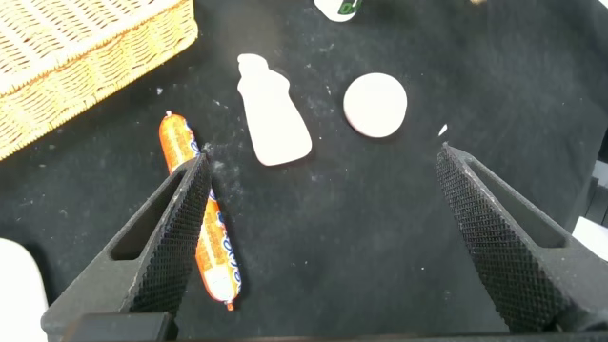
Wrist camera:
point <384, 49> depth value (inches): 15.5
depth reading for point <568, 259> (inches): 2.9
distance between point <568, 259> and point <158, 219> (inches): 4.1
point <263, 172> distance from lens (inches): 11.7
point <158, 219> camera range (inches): 3.4
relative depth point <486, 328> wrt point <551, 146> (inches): -4.3
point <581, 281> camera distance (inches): 2.7
